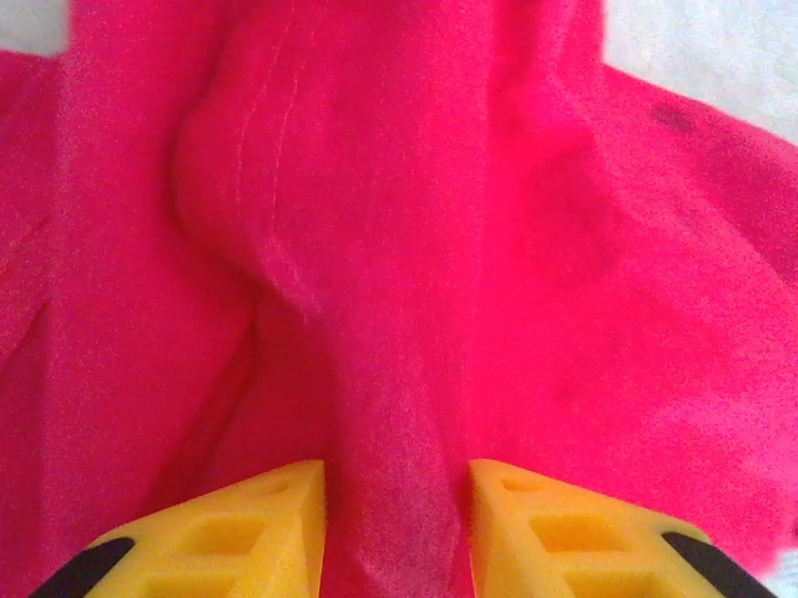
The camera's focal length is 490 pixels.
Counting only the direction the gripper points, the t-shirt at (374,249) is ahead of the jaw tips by 0.020 meters.
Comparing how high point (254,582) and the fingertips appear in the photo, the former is lower.
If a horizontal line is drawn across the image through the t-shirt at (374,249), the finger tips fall below it.
